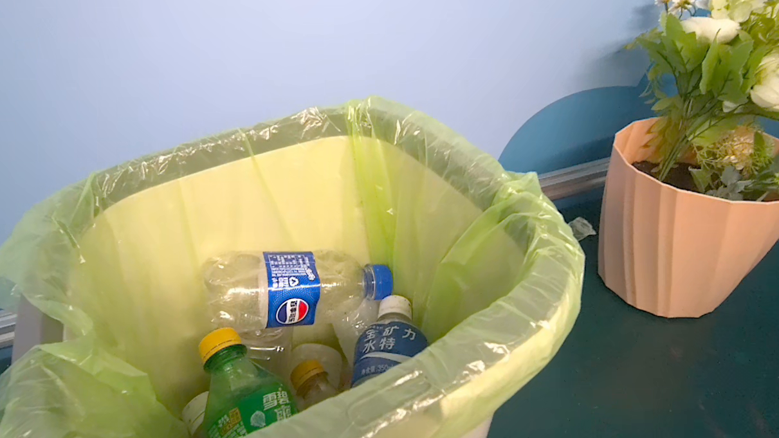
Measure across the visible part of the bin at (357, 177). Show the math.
True size: about 20.6 cm
Edge pixels: (62, 341), (564, 339)
Apparent size = sqrt((564 - 62)^2 + (341 - 339)^2) = 502 px
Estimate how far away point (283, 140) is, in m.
0.326
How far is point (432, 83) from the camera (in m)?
0.536
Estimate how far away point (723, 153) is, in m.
0.485
